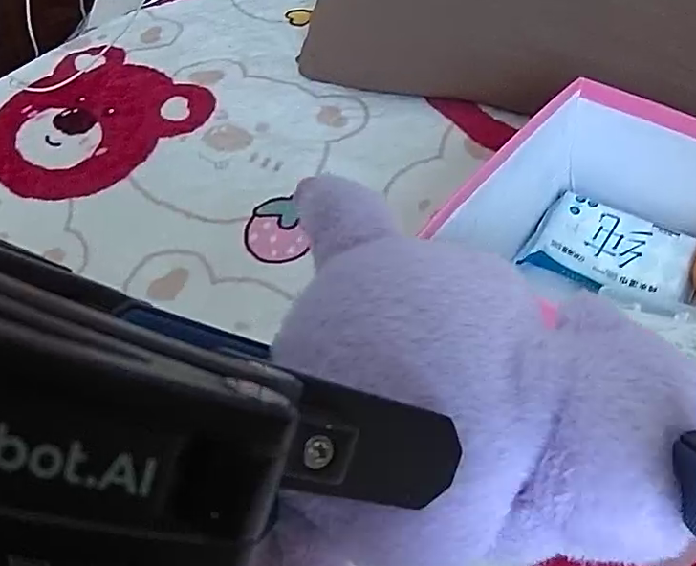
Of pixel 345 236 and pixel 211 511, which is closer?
pixel 211 511

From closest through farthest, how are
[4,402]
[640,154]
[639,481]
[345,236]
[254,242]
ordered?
[4,402]
[639,481]
[345,236]
[640,154]
[254,242]

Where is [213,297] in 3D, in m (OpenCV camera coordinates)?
(-0.097, 0.011, 0.509)

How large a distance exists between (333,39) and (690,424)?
609 mm

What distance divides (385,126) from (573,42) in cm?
18.3

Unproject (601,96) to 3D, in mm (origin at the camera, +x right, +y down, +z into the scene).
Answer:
(176, -133, 468)

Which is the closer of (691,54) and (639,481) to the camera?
(639,481)

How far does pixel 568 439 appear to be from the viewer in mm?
124

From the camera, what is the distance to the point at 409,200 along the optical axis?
56.3 centimetres

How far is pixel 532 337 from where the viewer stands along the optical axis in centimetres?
13.4

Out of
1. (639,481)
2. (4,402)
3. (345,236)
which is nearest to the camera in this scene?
(4,402)

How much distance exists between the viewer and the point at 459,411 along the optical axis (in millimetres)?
123

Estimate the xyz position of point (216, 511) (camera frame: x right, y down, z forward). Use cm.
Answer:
(-1.3, 2.1, 6.5)

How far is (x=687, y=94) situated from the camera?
0.499 metres

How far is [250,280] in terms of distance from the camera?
51.9cm

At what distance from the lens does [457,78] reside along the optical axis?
615 millimetres

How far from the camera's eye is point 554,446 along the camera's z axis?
0.125 metres

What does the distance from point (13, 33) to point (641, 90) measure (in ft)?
3.494

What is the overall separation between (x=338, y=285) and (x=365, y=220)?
0.068 ft

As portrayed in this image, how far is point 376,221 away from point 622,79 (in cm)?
45.4

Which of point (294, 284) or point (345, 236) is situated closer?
point (345, 236)

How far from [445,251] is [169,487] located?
94 mm

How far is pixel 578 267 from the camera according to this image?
0.471m
